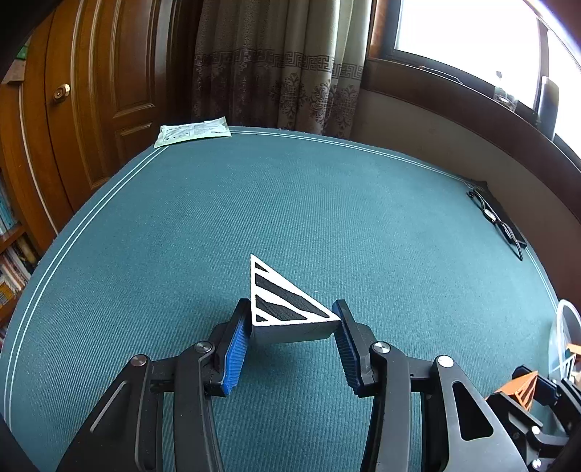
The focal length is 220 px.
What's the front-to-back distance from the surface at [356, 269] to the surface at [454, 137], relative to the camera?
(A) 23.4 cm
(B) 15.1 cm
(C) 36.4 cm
A
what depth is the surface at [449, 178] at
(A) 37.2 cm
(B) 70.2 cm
A
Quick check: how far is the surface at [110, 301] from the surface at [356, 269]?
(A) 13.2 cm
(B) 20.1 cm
B
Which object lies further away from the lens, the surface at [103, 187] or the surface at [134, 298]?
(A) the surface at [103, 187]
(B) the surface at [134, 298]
A
